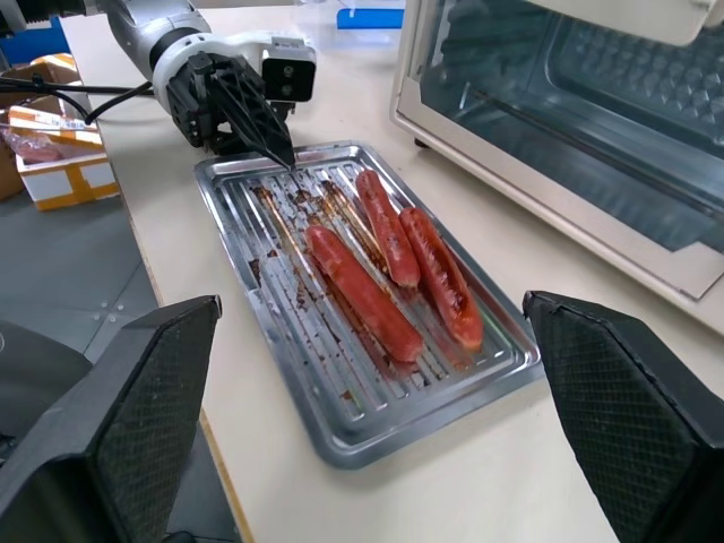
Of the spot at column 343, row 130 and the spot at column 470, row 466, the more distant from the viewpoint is the spot at column 343, row 130.
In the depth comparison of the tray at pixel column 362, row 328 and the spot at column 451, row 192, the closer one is the tray at pixel column 362, row 328.
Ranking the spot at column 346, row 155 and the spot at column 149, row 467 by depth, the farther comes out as the spot at column 346, row 155.
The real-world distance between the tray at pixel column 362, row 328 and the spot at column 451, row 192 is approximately 17.4 centimeters.
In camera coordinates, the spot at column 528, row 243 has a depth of 33.2 centimeters.
